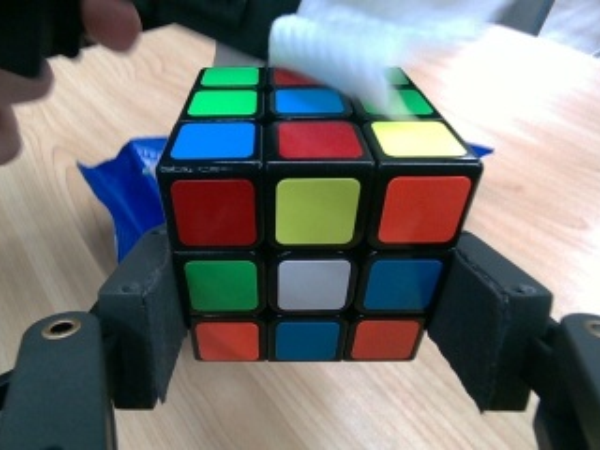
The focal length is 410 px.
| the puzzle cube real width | 56 mm. |
